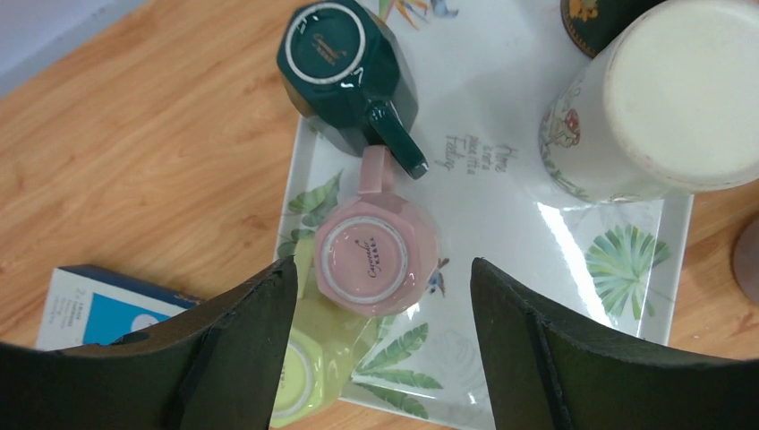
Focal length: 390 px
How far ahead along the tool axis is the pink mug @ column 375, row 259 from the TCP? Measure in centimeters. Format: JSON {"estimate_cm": 3.6}
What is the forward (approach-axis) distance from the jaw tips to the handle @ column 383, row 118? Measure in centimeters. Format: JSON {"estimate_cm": 12.1}
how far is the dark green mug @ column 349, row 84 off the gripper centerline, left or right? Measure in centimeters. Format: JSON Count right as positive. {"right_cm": -2.0}
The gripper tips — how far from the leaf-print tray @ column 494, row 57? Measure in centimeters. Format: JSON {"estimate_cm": 24.0}
